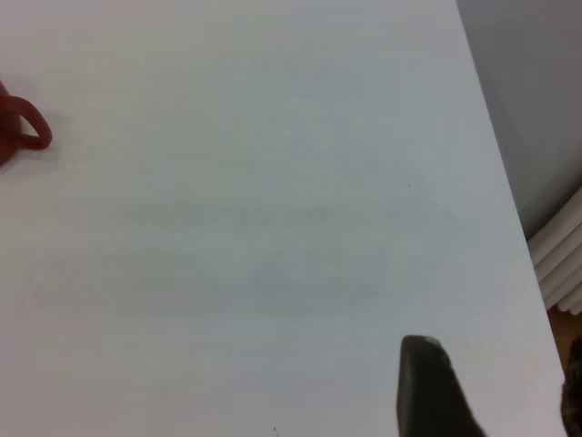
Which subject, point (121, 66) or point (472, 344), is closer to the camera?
point (472, 344)

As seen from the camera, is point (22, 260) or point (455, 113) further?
point (455, 113)

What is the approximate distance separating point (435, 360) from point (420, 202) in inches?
18.10

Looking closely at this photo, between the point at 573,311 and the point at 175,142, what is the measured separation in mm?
1169

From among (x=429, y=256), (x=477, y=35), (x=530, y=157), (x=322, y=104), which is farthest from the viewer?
(x=530, y=157)

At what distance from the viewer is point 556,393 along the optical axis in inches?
18.39

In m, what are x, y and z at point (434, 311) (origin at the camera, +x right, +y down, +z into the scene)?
(0.132, 0.079, 0.496)

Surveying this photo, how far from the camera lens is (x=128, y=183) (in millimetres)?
539

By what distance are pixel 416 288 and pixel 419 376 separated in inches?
16.31

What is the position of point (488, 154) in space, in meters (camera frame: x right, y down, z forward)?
(0.216, -0.074, 0.595)

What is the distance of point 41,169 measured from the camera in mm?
538

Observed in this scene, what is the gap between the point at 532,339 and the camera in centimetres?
49.0

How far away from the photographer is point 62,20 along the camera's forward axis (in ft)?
2.123

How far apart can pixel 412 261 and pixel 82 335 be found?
298 millimetres

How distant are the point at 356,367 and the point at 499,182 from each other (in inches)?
10.05

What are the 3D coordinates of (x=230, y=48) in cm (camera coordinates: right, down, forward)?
(-6.5, -20.3, 64.7)

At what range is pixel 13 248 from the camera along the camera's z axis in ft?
1.619

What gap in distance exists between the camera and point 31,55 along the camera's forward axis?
2.012ft

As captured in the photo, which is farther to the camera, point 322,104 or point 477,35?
point 477,35

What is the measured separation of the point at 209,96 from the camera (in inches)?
23.89

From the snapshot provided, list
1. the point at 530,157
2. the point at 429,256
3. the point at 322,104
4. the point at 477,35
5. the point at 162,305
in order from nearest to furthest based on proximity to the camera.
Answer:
the point at 162,305 < the point at 429,256 < the point at 322,104 < the point at 477,35 < the point at 530,157

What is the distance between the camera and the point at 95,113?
580 millimetres

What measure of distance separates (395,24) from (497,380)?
0.442m
